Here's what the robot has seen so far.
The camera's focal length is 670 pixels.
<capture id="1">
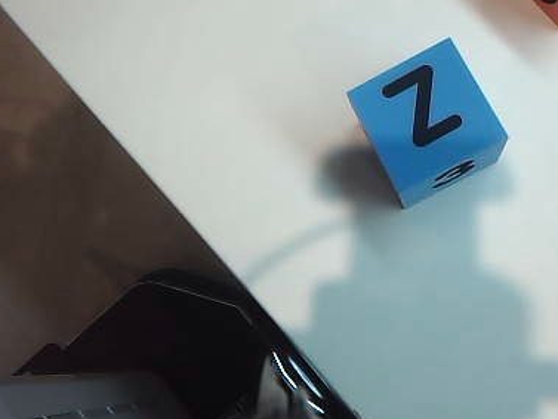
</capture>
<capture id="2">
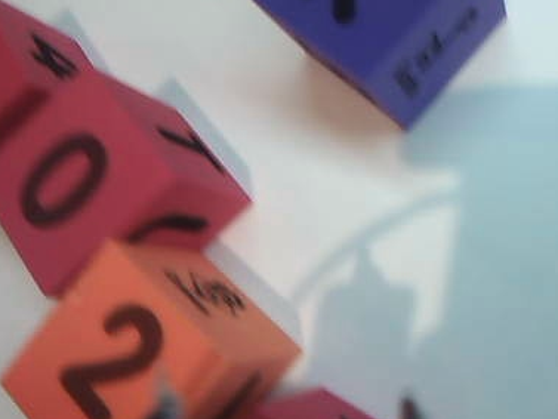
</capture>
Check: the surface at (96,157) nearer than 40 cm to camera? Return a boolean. True
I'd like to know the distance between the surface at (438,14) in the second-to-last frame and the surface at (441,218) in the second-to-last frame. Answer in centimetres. 10.3 cm.
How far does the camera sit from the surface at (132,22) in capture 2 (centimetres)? 26.8 cm.
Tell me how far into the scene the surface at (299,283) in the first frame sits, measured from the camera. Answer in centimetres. 32.4 cm.
